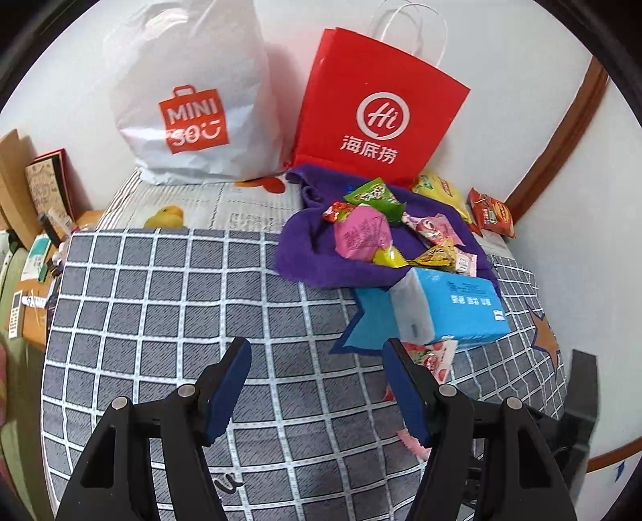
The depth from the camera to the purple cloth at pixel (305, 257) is 25 cm.
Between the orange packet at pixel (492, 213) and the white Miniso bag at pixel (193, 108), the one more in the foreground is the white Miniso bag.
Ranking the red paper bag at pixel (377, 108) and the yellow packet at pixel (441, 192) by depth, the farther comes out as the yellow packet.
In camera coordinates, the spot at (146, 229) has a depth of 23 cm.
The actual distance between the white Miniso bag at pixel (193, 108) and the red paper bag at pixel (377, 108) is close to 26 cm.
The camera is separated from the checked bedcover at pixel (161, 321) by 20 cm.
